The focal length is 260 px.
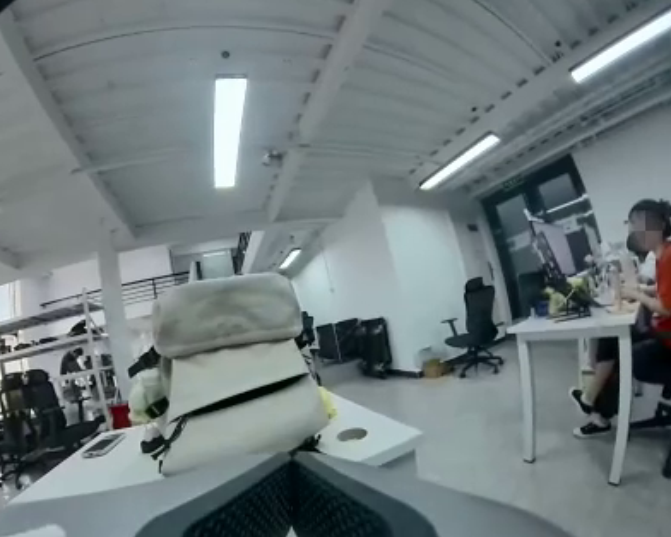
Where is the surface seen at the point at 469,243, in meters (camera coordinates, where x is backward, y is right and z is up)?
(-4.331, 2.296, 0.481)

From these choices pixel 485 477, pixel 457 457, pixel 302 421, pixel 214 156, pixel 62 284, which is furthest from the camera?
pixel 62 284

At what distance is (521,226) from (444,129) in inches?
91.62

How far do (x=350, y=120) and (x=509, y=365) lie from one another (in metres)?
3.27

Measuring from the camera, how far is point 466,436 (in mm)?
1496

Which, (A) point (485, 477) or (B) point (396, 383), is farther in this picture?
(B) point (396, 383)

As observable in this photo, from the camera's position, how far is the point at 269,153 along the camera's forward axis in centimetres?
228.0

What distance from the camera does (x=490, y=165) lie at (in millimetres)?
3810

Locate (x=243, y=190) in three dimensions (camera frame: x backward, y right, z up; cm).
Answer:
(-330.2, -118.0, 106.9)

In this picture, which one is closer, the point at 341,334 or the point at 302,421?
the point at 302,421

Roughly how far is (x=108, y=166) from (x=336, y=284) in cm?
377.0

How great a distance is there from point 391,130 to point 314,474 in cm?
336.9

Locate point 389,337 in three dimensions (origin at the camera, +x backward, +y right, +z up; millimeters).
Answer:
(-3634, 800, -981)

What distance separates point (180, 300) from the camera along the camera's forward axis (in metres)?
0.39

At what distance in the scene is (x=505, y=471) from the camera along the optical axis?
3.345 feet

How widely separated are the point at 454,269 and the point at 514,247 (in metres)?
1.40

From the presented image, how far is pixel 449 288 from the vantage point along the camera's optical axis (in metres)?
3.81

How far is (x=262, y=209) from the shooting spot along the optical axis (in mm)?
3909

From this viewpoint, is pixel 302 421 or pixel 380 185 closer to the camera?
pixel 302 421

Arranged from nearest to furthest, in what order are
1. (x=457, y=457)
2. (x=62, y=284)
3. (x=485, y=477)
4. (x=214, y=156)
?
1. (x=485, y=477)
2. (x=457, y=457)
3. (x=214, y=156)
4. (x=62, y=284)

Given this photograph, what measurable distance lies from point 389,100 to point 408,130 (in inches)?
24.82

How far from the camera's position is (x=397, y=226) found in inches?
147.26

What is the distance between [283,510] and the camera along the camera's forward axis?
2.78 inches
